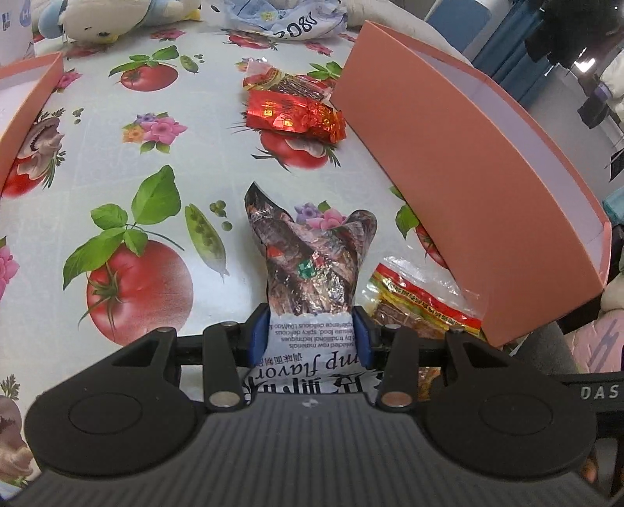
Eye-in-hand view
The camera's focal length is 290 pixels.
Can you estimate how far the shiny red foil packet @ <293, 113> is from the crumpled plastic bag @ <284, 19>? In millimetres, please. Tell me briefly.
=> About 257 millimetres apart.
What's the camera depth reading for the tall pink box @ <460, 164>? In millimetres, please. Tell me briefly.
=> 204 millimetres from the camera.
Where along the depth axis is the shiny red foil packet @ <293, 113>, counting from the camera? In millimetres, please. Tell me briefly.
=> Around 261 millimetres.
